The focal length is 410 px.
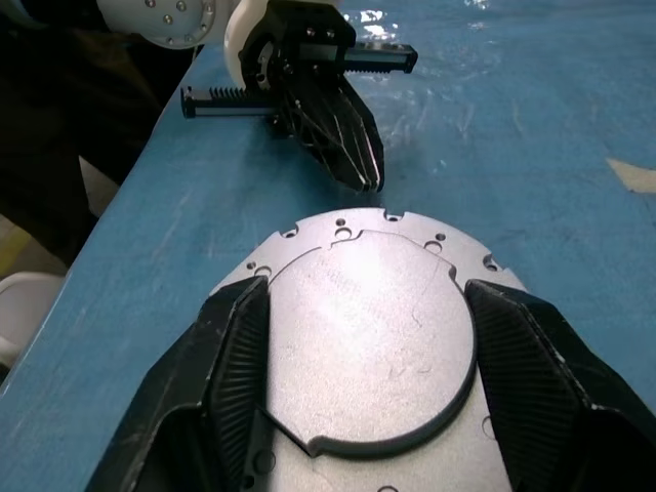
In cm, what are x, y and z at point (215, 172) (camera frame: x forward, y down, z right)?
(23.2, -4.4, -6.1)

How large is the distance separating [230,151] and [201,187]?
3.4 cm

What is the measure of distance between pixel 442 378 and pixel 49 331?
0.535ft

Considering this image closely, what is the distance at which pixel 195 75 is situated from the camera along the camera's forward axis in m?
0.321

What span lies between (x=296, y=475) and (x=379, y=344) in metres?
0.031

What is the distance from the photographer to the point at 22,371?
0.517 ft

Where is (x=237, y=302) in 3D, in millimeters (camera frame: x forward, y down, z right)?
(85, 11, -18)

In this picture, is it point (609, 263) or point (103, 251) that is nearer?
point (609, 263)

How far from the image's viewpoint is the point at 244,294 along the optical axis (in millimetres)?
89

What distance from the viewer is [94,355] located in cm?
15.8

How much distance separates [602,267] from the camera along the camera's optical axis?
0.166 m

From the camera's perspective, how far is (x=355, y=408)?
0.267ft

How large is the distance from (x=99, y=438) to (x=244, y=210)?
115 millimetres

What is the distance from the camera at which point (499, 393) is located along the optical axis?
8.2 centimetres

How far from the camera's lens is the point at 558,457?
0.063 meters

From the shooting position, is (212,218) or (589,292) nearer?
(589,292)
